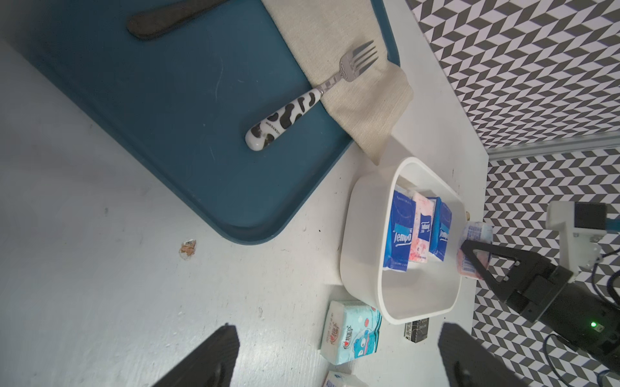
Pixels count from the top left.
The off-center distance of the blue tray at pixel (x=167, y=117) from the gripper centerline is 101 mm left.
In the wrist view, the vertical jog that puts the tool tip in line with the beige cloth at pixel (x=354, y=86) is 88 mm up.
The fingertips would draw even with the blue tray at pixel (x=167, y=117) after a forward move of 85 mm.
Looking through the camera, the fork at pixel (x=311, y=96) is about 198 mm away.
The forward offset of the beige cloth at pixel (x=354, y=86) from the gripper's fingertips along the gripper's pointing direction is 209 mm.
To grasp the fork at pixel (x=311, y=96), the jaws have to slide left.
